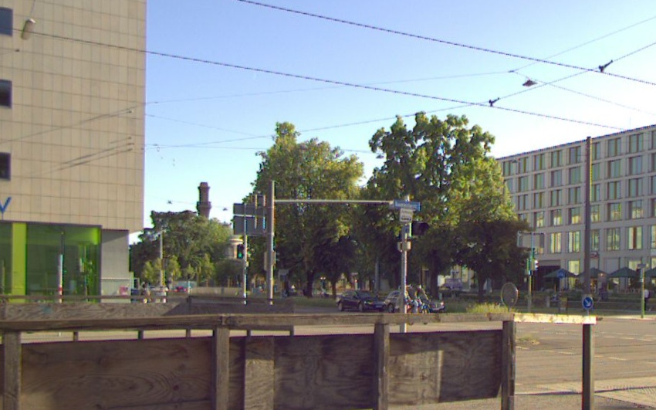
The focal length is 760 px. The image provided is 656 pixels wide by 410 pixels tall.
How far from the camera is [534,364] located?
13238 millimetres

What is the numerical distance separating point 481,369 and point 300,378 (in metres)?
1.91

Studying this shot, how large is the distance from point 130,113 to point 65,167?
422 centimetres

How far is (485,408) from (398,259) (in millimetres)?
63182

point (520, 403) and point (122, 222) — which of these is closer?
point (520, 403)

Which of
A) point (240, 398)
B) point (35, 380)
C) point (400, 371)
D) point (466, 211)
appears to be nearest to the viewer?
point (35, 380)

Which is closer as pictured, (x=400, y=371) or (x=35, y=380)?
(x=35, y=380)

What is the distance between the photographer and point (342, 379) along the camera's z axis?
6.26 m

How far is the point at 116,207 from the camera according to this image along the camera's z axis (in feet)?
130

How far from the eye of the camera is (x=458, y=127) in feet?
224

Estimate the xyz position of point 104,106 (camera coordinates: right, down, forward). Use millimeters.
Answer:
(-11144, -4676, 39650)

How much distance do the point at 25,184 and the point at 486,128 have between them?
42167mm

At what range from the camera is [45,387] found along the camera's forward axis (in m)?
5.24

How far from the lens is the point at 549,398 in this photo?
878 cm

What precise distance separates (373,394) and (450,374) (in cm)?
86

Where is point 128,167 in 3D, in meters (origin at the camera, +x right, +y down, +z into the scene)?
(-10.10, -1.78, 39.92)

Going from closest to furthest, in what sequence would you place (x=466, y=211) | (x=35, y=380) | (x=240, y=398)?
(x=35, y=380)
(x=240, y=398)
(x=466, y=211)

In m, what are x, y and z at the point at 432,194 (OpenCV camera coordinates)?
(8.66, -0.78, 62.18)

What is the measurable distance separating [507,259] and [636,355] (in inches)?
1729

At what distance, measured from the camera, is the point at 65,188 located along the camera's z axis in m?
38.5

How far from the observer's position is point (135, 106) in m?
40.4

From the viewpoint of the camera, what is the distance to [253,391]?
232 inches

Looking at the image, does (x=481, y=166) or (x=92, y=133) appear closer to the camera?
(x=92, y=133)
